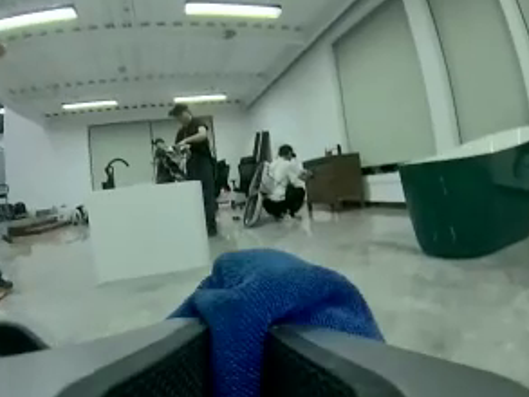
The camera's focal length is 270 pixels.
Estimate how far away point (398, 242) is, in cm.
165.2
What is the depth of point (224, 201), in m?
5.666
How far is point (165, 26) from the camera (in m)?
3.450
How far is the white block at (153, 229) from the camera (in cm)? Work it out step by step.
Physical span ~ 73.2 cm
Endpoints: (90, 239), (205, 222)
Apparent span = sqrt((205 - 90)**2 + (239 - 222)**2) = 116 px
Distance = focal length * physical span / apparent span = 270 * 73.2 / 116 = 170.4 cm
